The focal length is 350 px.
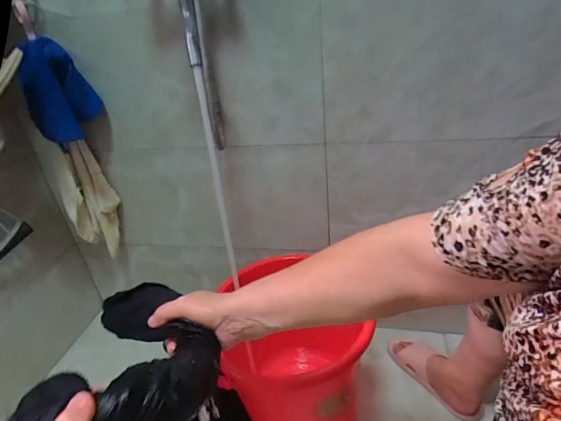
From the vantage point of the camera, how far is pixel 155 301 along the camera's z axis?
49.1 cm

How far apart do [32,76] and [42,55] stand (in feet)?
0.19

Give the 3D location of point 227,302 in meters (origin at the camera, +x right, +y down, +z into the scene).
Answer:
(-0.067, 0.117, 0.448)

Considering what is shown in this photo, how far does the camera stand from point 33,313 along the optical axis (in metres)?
1.07

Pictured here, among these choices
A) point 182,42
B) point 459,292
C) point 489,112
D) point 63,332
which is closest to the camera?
point 459,292

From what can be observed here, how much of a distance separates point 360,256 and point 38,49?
0.80 m

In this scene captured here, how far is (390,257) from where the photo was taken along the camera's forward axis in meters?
0.38

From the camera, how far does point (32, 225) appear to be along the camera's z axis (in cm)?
107.0

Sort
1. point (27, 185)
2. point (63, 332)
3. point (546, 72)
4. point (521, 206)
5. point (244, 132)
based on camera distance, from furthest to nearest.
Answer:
point (63, 332), point (27, 185), point (244, 132), point (546, 72), point (521, 206)

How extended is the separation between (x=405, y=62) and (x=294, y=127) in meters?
0.29

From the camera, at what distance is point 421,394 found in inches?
34.64

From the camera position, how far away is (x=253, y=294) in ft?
1.44

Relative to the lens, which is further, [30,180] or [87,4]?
[30,180]

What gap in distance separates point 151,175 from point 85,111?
0.23 metres

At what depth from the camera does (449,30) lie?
62.8 cm

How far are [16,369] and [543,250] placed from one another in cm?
129.2

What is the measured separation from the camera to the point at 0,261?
94.8cm

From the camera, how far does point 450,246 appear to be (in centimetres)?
32.0

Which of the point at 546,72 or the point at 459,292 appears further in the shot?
the point at 546,72

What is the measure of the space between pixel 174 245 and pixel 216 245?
135 millimetres

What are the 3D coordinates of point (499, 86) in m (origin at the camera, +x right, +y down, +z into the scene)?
(0.425, -0.240, 0.683)

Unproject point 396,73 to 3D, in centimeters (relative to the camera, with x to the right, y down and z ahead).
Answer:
(23.0, -27.1, 69.7)

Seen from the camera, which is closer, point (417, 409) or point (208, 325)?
point (208, 325)
